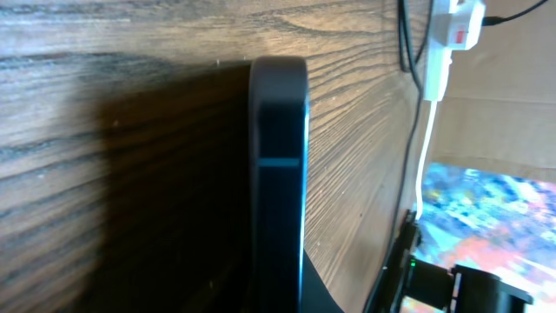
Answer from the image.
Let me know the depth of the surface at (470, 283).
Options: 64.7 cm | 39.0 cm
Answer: 39.0 cm
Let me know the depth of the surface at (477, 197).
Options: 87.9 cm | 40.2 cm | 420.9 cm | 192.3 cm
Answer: 87.9 cm
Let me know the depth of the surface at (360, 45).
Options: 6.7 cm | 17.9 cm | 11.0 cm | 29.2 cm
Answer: 17.9 cm
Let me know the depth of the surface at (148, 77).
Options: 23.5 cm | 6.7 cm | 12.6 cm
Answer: 6.7 cm
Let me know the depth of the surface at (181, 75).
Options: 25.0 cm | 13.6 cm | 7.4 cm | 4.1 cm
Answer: 7.4 cm
